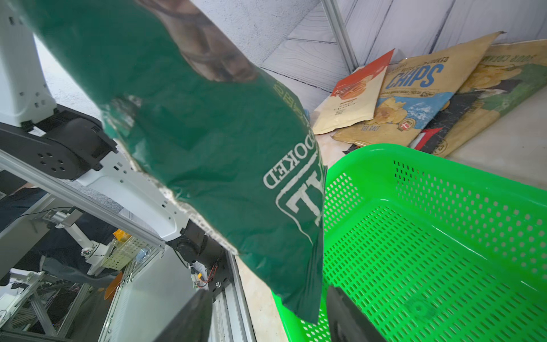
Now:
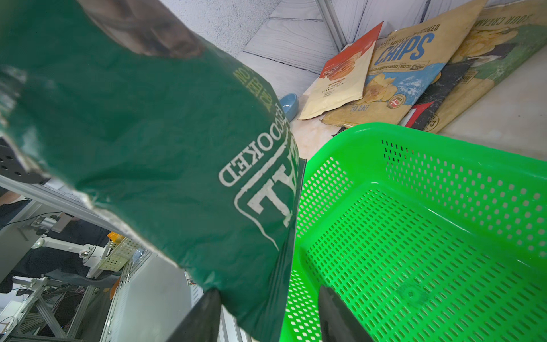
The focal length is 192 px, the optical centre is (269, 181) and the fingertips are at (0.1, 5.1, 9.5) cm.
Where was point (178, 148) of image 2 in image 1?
[234, 156]
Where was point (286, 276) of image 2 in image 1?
[318, 268]
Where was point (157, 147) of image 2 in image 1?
[219, 155]
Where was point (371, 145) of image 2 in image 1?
[383, 164]
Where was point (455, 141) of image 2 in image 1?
[462, 166]
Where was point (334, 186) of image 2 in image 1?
[345, 200]
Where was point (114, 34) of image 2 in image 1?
[197, 66]
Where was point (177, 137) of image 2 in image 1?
[234, 146]
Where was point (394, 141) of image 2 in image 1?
[405, 162]
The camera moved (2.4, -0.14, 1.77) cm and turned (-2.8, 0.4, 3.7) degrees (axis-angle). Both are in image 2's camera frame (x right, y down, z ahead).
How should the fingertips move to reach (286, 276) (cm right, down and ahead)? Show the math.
In image 1: (318, 268)
Lens distortion: small
Without the rotation = (318, 268) rotated by (2.8, -0.4, -3.7) degrees = (321, 254)
Parallax in x = 321 - 286 = 35 px
Pixels from centre = 321 - 269 = 52 px
Depth = (focal length · move right - pixels from centre · move ahead) / parallax = (192 · 2.4 - 52 · 1.77) / 35 = (460.8 - 92.04) / 35 = 368.76 / 35 = 10.5 cm
Right of the camera ≈ 0.9 cm
Down from the camera ≈ 4.8 cm
From the fingertips = (right, down, depth) - fingertips = (0.9, 4.8, 10.5) - (0.1, 5.1, 9.5) = (0.8, -0.3, 1.0) cm
Between the fingers? maybe
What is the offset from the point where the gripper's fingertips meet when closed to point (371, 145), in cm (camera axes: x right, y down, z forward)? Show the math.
In image 1: (383, 164)
Lens distortion: small
Without the rotation = (383, 164) rotated by (2.8, -0.4, -3.7) degrees = (380, 147)
Parallax in x = 380 - 371 = 9 px, too small to triangulate
Estimated depth ≈ 28.9 cm
Right of the camera ≈ 15.4 cm
Down from the camera ≈ -5.1 cm
From the fingertips = (right, down, depth) - fingertips = (15.4, -5.1, 28.9) - (0.1, 5.1, 9.5) = (15.3, -10.2, 19.4) cm
Between the fingers? no
